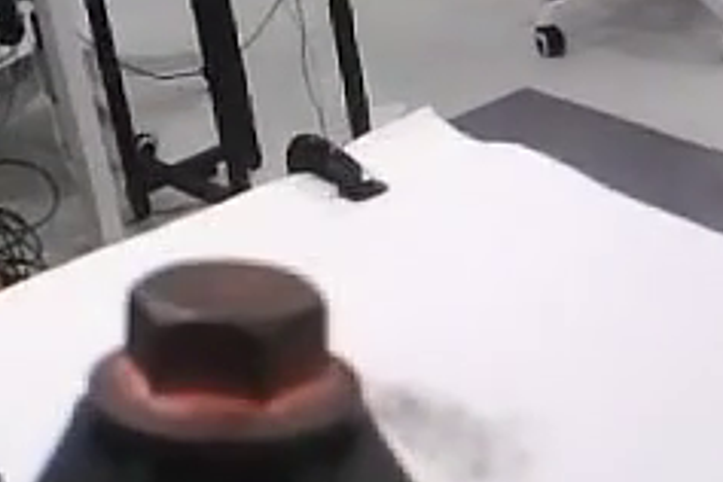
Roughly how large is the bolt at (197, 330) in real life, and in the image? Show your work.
True size ≈ 1.5 cm
Opposite edges: (129, 330), (324, 330)
Size in pixels = 324 − 129 = 195 px
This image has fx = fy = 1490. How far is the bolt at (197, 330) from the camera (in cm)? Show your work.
Distance from the camera = focal length × true size / size in pixels = 1490 × 1.5 / 195 = 11.5 cm
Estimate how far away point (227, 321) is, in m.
0.11
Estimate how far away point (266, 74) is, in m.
2.85
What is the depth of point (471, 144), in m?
0.81
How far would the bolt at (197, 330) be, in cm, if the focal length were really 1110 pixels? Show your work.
Distance from the camera = focal length × true size / size in pixels = 1110 × 1.5 / 195 = 8.5 cm
